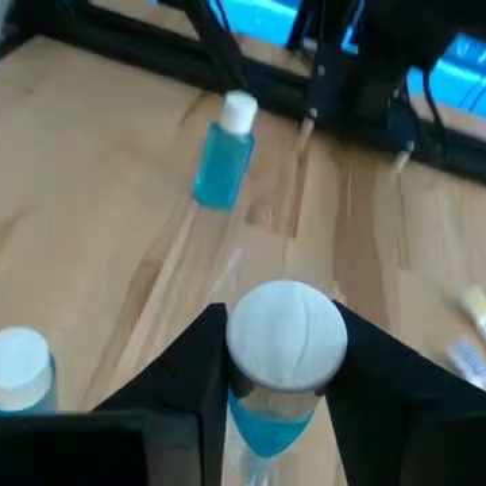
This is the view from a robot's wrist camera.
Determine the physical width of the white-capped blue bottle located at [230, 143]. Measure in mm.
33 mm
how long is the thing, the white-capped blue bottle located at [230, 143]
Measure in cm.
Around 9.0 cm long.
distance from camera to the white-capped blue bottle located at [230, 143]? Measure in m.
I'd estimate 0.310 m.
